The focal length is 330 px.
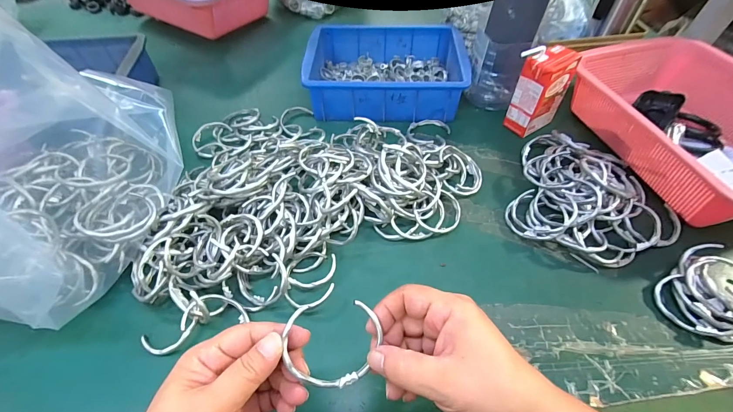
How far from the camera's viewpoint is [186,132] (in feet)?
1.63

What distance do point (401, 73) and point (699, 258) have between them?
0.45 metres

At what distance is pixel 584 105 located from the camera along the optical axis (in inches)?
19.14

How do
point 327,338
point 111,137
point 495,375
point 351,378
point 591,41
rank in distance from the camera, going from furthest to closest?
point 591,41 → point 111,137 → point 327,338 → point 351,378 → point 495,375

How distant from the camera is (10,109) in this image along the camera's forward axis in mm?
387

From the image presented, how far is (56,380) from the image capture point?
0.30m

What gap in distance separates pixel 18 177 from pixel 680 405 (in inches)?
55.10

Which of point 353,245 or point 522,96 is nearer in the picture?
point 353,245

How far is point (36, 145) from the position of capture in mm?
425

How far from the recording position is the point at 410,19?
76.4 centimetres

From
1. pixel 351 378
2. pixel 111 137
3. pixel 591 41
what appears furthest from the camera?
pixel 591 41

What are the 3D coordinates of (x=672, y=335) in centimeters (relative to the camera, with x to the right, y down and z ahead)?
(29.7, 12.6, 32.6)

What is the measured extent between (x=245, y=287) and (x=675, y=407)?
3.744 feet

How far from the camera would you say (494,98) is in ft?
1.80

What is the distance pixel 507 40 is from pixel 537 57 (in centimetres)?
8.4

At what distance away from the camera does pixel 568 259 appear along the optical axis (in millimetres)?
375

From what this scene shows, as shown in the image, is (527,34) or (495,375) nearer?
(495,375)

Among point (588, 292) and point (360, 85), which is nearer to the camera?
point (588, 292)

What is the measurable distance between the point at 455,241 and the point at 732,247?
322mm

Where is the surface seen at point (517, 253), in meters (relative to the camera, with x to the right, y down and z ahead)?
(0.172, 0.054, 0.383)

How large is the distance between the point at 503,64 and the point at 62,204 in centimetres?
59.5

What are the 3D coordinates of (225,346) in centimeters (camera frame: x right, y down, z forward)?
(-9.2, 9.1, 21.8)

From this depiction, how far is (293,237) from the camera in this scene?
347mm
